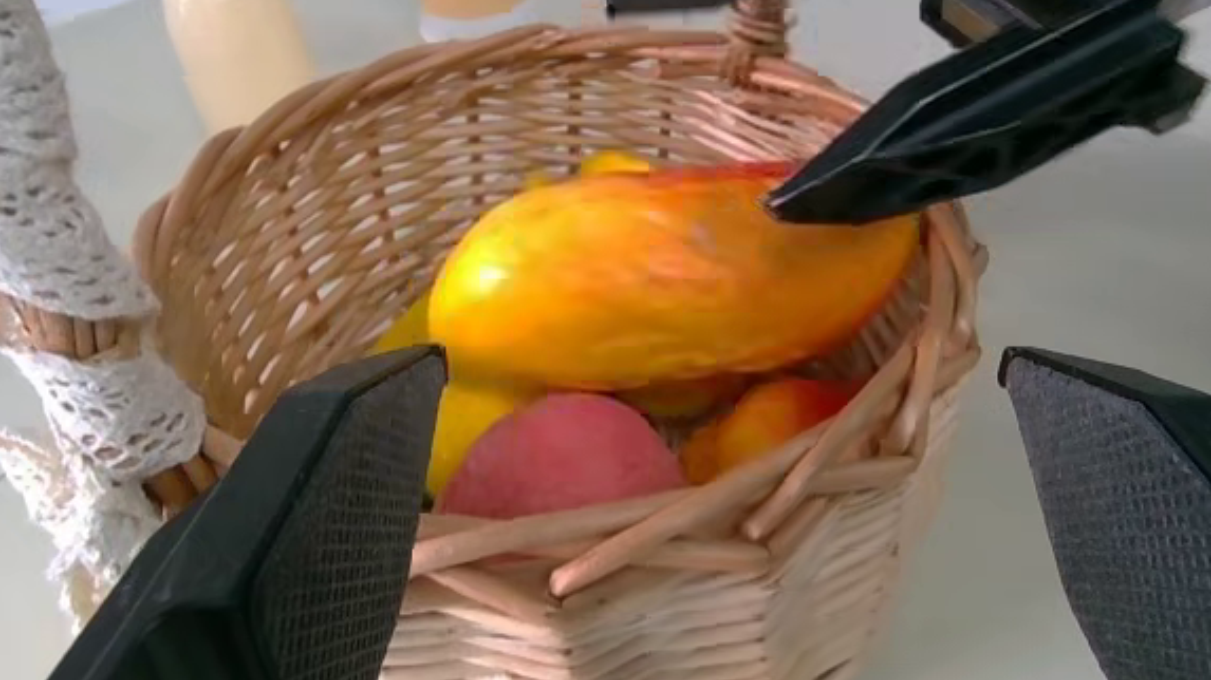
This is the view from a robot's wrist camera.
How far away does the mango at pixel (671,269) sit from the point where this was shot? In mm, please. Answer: 182 mm
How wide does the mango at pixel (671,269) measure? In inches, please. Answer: 1.9 in
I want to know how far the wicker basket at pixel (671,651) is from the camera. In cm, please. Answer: 14.6 cm
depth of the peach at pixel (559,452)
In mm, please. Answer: 182 mm
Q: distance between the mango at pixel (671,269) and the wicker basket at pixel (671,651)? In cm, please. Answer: 7.8 cm
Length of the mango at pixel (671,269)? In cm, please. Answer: 11.3 cm
